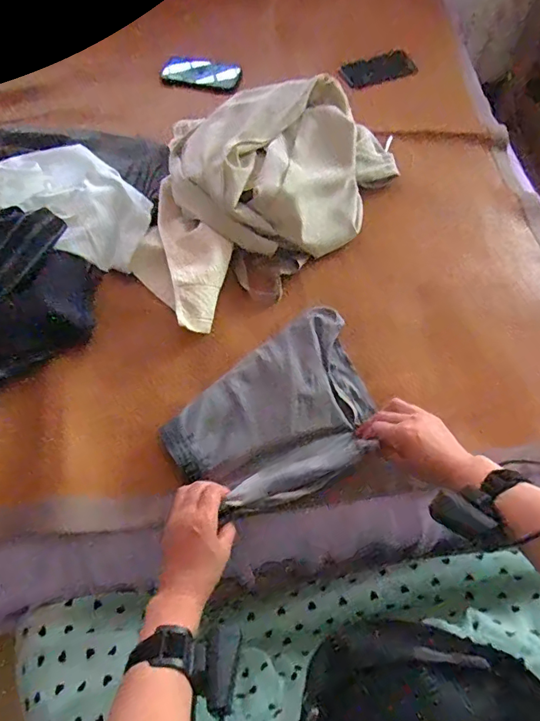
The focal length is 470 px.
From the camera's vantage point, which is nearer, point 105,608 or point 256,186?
point 105,608

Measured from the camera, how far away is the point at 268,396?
2.030 ft

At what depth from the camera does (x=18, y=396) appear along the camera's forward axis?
0.644 metres

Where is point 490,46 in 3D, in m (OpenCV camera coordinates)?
(0.722, -1.027, 1.528)

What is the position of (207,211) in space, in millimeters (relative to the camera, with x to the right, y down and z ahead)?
(-98, -232, 729)

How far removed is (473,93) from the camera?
98.8cm

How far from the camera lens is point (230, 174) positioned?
695 mm

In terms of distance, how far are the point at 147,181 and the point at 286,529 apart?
64.9 centimetres

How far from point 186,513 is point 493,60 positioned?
176.4 centimetres

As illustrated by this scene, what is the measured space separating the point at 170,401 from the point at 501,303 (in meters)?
0.529

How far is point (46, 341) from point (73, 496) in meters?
0.231

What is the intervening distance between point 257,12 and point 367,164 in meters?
0.557

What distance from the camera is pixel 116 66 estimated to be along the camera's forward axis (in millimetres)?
1055

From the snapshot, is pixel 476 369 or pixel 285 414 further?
pixel 476 369

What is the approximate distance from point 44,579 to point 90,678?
0.145 m

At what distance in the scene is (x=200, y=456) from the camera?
23.69 inches

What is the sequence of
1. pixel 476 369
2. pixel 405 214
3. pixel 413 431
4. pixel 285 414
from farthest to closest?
pixel 405 214, pixel 476 369, pixel 285 414, pixel 413 431

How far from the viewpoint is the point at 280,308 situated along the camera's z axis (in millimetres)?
734

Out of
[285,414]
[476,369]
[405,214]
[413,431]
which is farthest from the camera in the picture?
[405,214]

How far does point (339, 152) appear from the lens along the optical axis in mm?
772

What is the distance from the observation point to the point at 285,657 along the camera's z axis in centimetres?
56.6

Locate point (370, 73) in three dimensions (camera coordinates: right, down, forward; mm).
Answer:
(221, -628, 1023)

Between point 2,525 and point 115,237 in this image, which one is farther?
point 115,237
